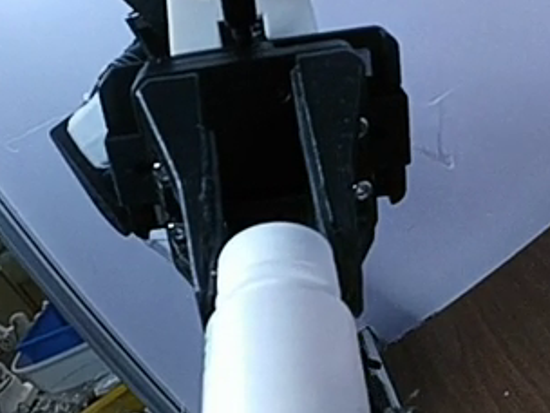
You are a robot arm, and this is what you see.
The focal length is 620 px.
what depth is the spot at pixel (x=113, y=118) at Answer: about 196 millimeters
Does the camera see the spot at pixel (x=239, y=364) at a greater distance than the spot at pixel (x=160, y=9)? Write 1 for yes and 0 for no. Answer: 0
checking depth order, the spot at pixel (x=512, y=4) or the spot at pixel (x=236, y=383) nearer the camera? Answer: the spot at pixel (x=236, y=383)
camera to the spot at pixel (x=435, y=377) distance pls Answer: about 663 millimeters
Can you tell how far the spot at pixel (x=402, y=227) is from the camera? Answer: about 791 millimeters
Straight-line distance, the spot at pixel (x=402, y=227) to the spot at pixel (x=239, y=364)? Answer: about 711 millimeters
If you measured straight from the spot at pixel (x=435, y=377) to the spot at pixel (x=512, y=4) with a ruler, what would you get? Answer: about 466 millimeters
